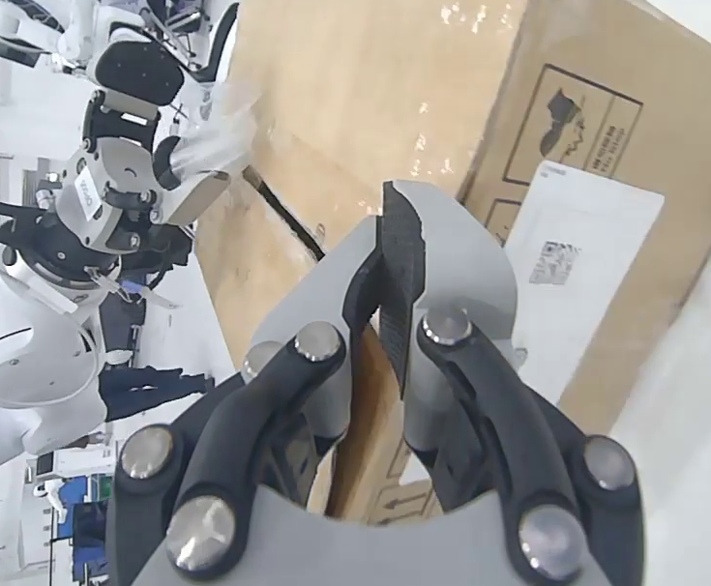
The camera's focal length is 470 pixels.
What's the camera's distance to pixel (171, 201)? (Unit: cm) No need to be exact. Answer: 27 cm
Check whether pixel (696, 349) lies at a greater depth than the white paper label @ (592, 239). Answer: yes
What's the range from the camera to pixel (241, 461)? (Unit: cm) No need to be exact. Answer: 7 cm
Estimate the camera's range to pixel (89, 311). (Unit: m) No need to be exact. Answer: 0.37 m
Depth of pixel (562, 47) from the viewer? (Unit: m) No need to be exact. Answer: 0.11 m
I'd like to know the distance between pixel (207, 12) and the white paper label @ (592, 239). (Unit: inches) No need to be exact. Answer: 169 in
